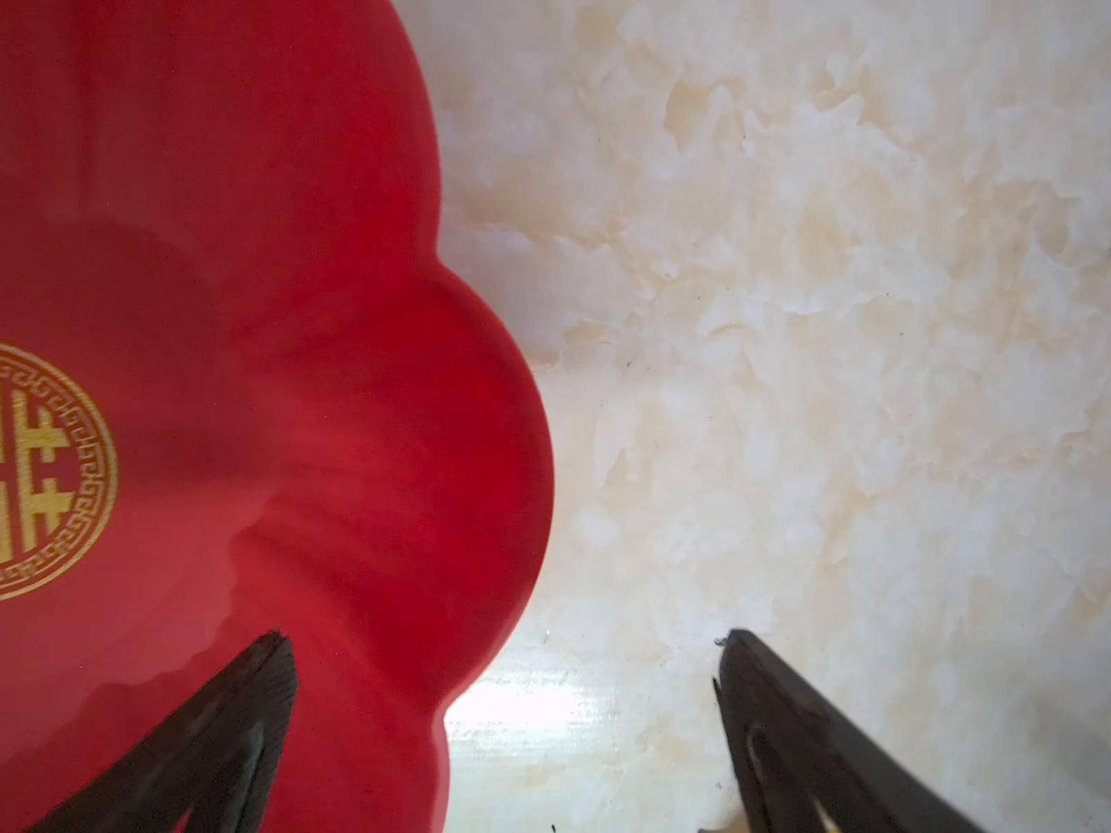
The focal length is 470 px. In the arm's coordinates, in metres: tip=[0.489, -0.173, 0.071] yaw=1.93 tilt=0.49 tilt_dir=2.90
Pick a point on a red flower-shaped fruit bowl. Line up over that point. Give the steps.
Red flower-shaped fruit bowl: pixel (185, 421)
Spot straight below the gripper: (451, 561)
Gap right in the image: about -0.069 m
Gap up in the image: about 0.044 m
Image right, in the arm's axes = (cos(yaw), sin(yaw)) = (cos(1.93), sin(1.93)) = (-0.352, 0.936)
Image up, in the arm's axes = (-sin(yaw), cos(yaw)) = (-0.936, -0.352)
Move = gap right * image right + gap up * image up = -0.069 * (-0.352, 0.936) + 0.044 * (-0.936, -0.352) = (-0.017, -0.080) m
Target = tip + move = (0.489, -0.173) + (-0.017, -0.080) = (0.472, -0.253) m
Length of the move = sqrt((-0.017)^2 + (-0.080)^2) = 0.082 m
Lined up before moving (within 0.02 m)? 0.082 >= 0.02, so no
